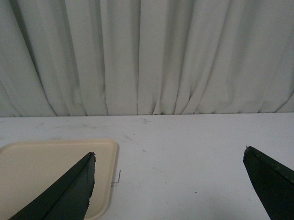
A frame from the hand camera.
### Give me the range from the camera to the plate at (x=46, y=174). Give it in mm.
Estimated at 414 mm.

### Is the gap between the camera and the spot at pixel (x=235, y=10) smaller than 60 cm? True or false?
True

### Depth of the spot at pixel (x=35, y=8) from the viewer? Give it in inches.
Around 17.2 in.

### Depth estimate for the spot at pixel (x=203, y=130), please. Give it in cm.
About 55.2 cm.

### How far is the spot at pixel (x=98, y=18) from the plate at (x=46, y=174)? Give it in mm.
About 390 mm, straight-line.

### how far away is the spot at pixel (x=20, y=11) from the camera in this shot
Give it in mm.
It's about 450 mm away.

